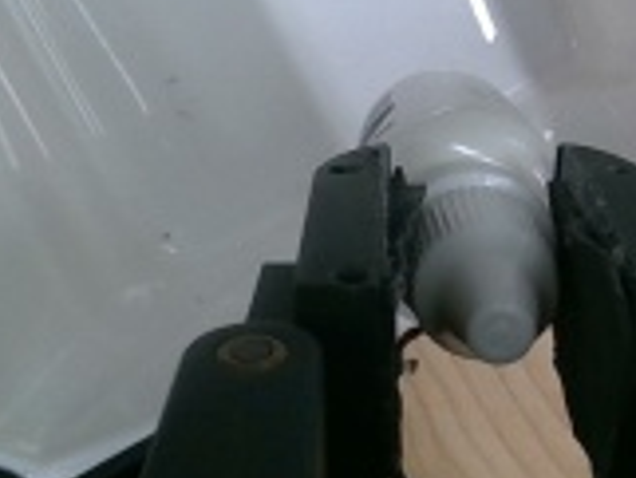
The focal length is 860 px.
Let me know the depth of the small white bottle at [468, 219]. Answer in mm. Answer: About 94 mm from the camera.
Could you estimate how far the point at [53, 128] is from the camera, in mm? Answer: I'd say 267 mm.
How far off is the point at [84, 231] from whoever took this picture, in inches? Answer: Depth: 10.7 in.
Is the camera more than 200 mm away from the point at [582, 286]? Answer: nope
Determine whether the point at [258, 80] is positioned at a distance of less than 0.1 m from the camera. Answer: nope
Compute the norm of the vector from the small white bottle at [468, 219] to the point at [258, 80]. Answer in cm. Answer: The distance is about 17.7 cm.
